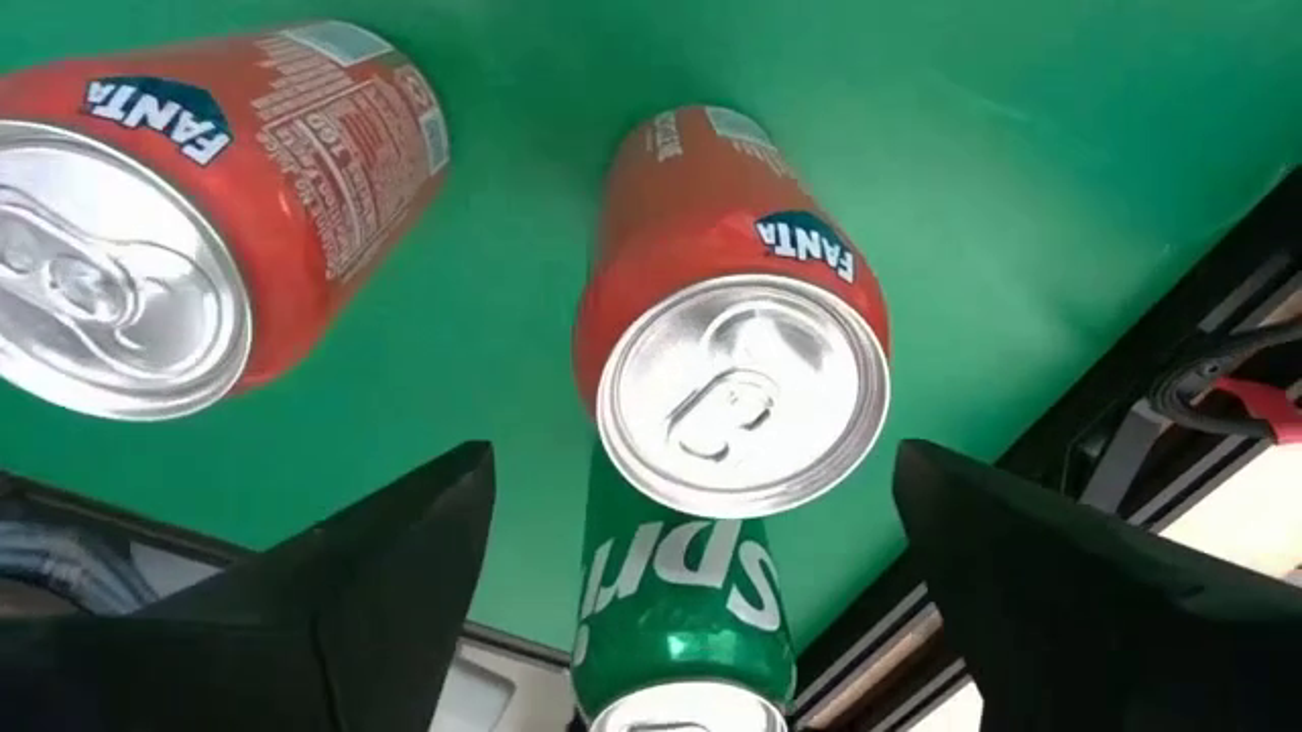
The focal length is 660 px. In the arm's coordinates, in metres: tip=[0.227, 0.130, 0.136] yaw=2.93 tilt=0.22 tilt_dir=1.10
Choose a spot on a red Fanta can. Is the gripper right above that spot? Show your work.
Red Fanta can: pixel (727, 324)
Where the gripper would land: (709, 416)
Error right in the picture ≈ 0.003 m
Error up in the picture ≈ 0.019 m
Picture right, in the arm's axes = (cos(yaw), sin(yaw)) = (cos(2.93), sin(2.93)) = (-0.978, 0.210)
Picture up, in the arm's axes = (-sin(yaw), cos(yaw)) = (-0.210, -0.978)
Move = error right · picture right + error up · picture up = 0.003 · (-0.978, 0.210) + 0.019 · (-0.210, -0.978) = (-0.007, -0.018) m
Target = tip + move = (0.227, 0.130) + (-0.007, -0.018) = (0.220, 0.112) m
Length of the move = √((-0.007)² + (-0.018)²) = 0.019 m
Lined up (within 0.02 m)? 0.019 < 0.02, so yes
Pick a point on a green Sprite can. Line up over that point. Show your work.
Green Sprite can: pixel (682, 590)
Where the gripper would land: (709, 416)
Error right in the picture ≈ -0.003 m
Error up in the picture ≈ -0.078 m
Picture right, in the arm's axes = (cos(yaw), sin(yaw)) = (cos(2.93), sin(2.93)) = (-0.978, 0.210)
Picture up, in the arm's axes = (-sin(yaw), cos(yaw)) = (-0.210, -0.978)
Move = error right · picture right + error up · picture up = -0.003 · (-0.978, 0.210) + (-0.078) · (-0.210, -0.978) = (0.019, 0.076) m
Target = tip + move = (0.227, 0.130) + (0.019, 0.076) = (0.246, 0.206) m
Length of the move = √(0.019² + 0.076²) = 0.078 m
Lined up before the move (within 0.02 m)? 0.078 ≥ 0.02, so no
